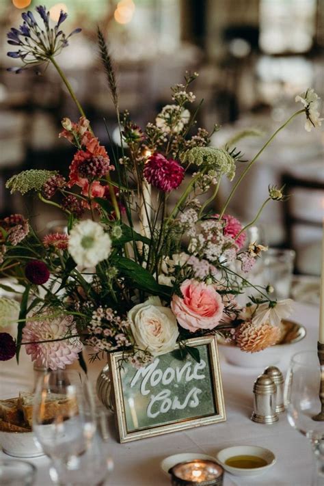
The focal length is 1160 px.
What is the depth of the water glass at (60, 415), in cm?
168.1
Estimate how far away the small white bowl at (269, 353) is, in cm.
224.2
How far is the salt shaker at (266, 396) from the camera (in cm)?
198.9
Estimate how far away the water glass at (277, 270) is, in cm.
271.6
